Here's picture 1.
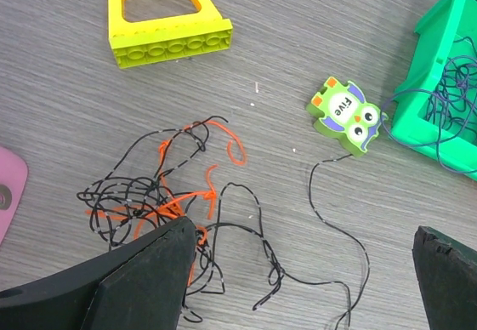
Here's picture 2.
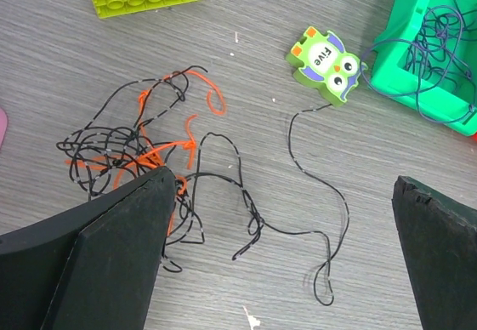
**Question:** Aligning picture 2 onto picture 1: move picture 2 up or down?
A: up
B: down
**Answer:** B

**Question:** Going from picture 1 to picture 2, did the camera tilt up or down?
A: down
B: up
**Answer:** A

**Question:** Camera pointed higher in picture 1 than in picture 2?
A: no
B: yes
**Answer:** B

